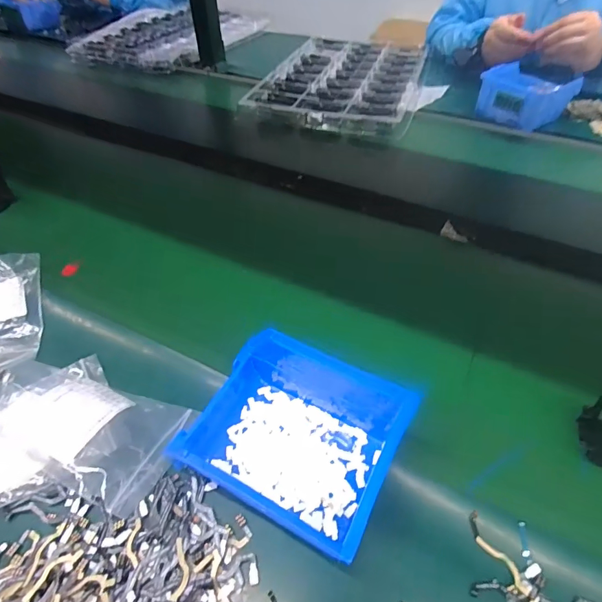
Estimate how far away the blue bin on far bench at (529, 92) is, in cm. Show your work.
Endpoints: (481, 73), (577, 94)
True size ≈ 17.3 cm
Apparent size = sqrt((577 - 481)^2 + (94 - 73)^2) = 98 px
Focal length ≈ 400 px
Depth = focal length * true size / apparent size = 400 * 17.3 / 98 = 70.6 cm
